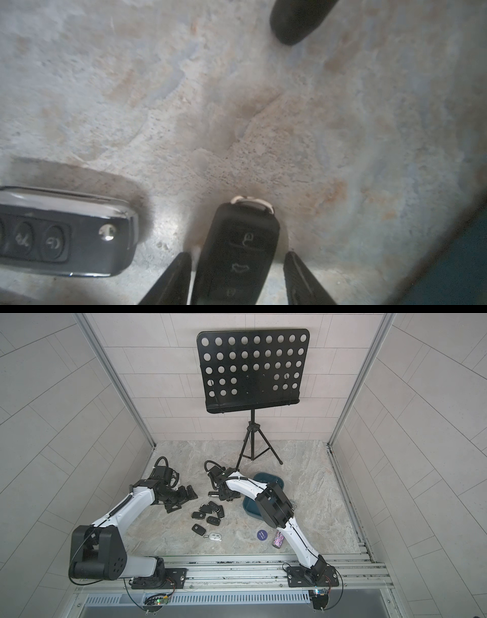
[request] Is the chrome-trimmed black key at pixel <66, 231> on the gripper's right or left side?
(a) left
(b) right
[reply] (a)
[request] Need depth of the chrome-trimmed black key at pixel <66, 231> from the camera.
(a) 23mm
(b) 13mm
(c) 74mm
(d) 41mm
[reply] (c)
[request] Is it an upward or downward move in the gripper's image to point at the chrome-trimmed black key at pixel <66, 231>?
(a) down
(b) up
[reply] (b)
